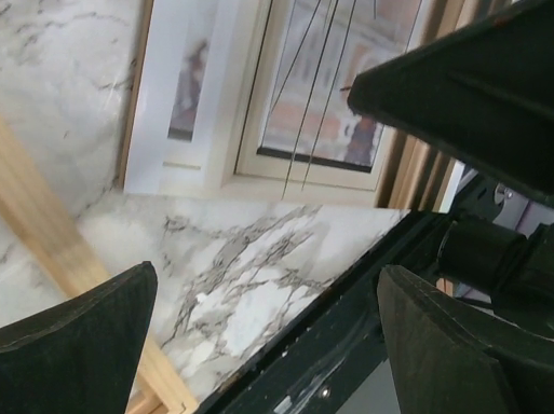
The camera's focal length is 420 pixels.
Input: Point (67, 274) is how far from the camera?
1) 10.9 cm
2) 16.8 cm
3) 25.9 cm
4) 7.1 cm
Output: 2)
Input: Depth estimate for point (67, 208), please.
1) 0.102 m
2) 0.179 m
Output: 2)
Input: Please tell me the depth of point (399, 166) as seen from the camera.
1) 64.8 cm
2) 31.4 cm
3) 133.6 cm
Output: 2)
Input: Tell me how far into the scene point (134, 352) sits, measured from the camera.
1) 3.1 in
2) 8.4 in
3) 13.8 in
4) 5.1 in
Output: 4)
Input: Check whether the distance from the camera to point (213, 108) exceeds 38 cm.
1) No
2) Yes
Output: 1)
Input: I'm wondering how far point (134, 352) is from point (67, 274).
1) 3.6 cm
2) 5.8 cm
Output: 2)
